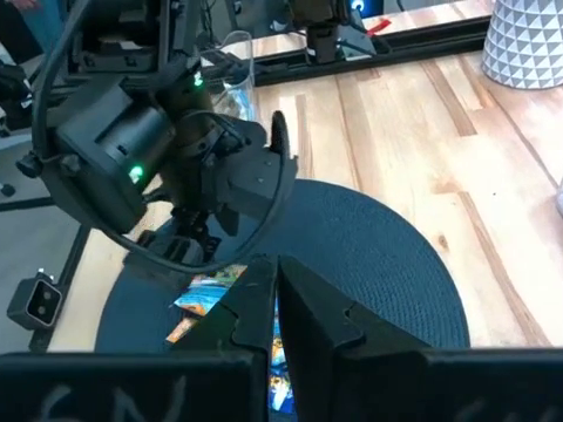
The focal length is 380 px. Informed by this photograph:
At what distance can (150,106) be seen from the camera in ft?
0.701

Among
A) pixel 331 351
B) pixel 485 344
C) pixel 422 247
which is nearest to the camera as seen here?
pixel 331 351

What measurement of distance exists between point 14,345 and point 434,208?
1.528m

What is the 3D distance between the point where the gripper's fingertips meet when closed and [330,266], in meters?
0.326

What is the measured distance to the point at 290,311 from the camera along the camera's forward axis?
0.286 ft

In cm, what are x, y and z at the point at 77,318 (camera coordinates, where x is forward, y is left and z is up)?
(42.7, 23.9, -12.6)

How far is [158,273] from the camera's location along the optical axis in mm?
270

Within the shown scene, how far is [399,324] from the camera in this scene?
0.377 m

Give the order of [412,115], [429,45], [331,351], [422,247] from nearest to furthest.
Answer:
1. [331,351]
2. [422,247]
3. [412,115]
4. [429,45]

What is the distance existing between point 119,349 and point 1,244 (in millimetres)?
1712

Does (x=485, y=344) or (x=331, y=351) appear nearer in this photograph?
(x=331, y=351)

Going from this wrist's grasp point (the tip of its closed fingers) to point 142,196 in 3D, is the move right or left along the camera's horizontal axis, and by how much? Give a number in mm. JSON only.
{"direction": "left", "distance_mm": 78}

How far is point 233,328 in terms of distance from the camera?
64 millimetres

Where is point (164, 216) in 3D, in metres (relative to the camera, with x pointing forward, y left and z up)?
(0.515, 0.162, -0.007)

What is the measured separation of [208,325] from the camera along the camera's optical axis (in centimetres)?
6.5

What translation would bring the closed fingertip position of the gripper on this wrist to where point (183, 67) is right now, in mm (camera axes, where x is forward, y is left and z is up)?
(102, 56, 99)

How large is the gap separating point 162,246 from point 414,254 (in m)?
0.273

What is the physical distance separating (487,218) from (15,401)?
483 mm

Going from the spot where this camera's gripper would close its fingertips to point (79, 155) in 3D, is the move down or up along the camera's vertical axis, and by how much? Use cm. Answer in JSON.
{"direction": "up", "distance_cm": 4.6}

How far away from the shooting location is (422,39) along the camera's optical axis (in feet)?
2.244

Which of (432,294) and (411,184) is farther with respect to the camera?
(411,184)

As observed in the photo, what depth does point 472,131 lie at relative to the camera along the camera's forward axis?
53.6 centimetres

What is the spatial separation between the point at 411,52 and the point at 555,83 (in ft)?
0.684

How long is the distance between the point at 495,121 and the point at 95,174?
533 millimetres

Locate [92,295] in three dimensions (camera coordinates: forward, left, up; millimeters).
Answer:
(445, 231, -104)

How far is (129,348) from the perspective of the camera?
0.393 metres

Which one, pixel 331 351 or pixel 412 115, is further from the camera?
pixel 412 115
